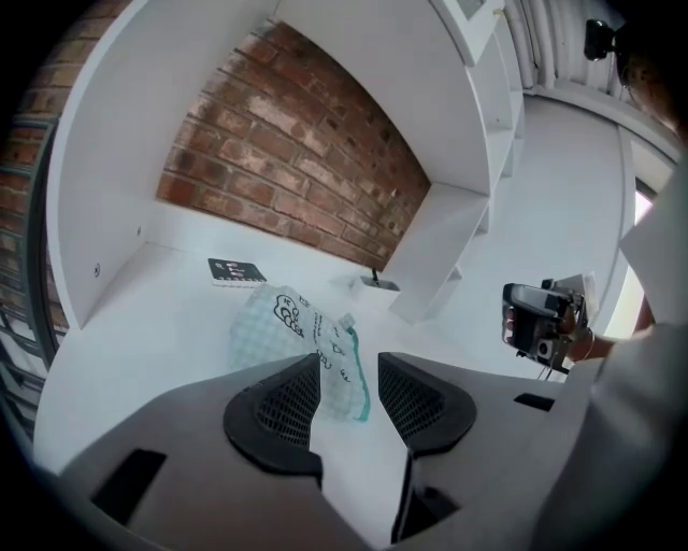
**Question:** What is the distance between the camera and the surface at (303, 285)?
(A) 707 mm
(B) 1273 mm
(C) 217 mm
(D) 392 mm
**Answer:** D

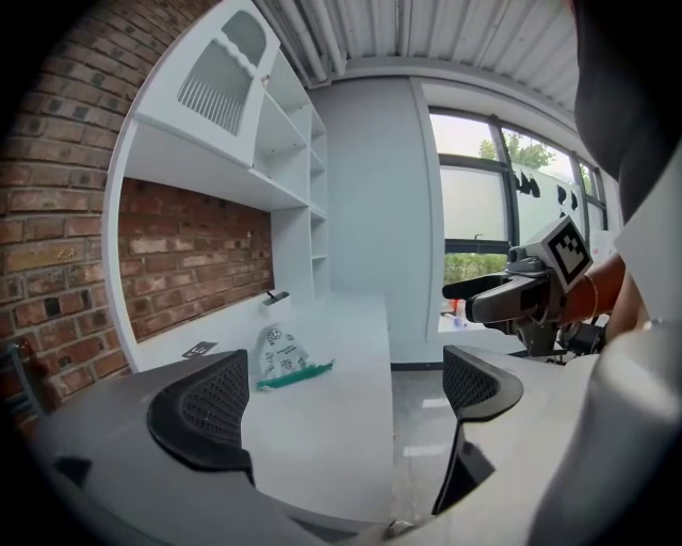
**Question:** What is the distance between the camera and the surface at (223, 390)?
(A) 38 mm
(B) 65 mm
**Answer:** B

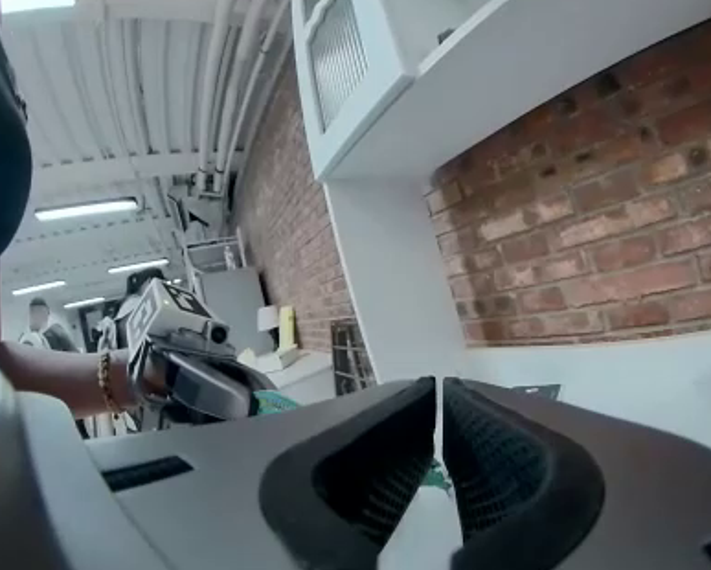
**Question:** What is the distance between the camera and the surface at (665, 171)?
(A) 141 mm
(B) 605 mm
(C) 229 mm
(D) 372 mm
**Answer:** C

